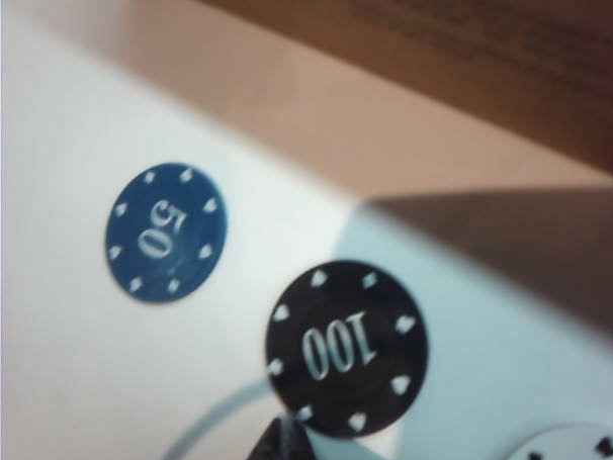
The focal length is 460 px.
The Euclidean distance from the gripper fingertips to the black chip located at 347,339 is 2.2 cm.
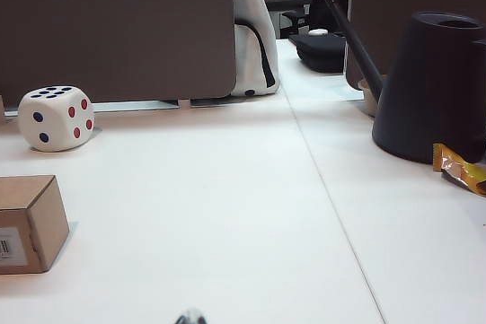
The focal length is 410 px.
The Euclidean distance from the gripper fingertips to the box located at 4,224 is 31.3 cm.
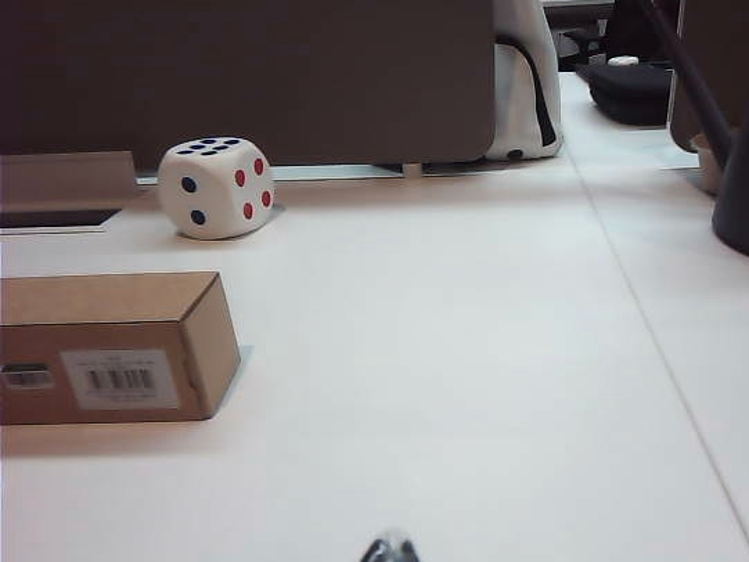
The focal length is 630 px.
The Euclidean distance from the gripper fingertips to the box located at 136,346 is 30.3 cm.
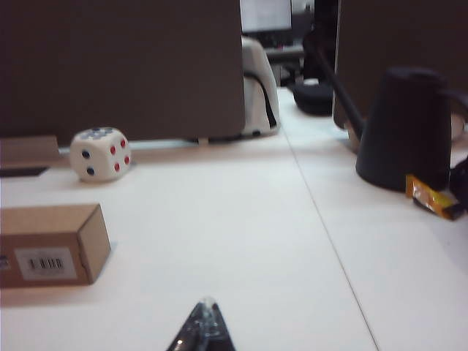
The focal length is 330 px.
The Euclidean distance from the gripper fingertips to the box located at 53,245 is 31.8 cm.
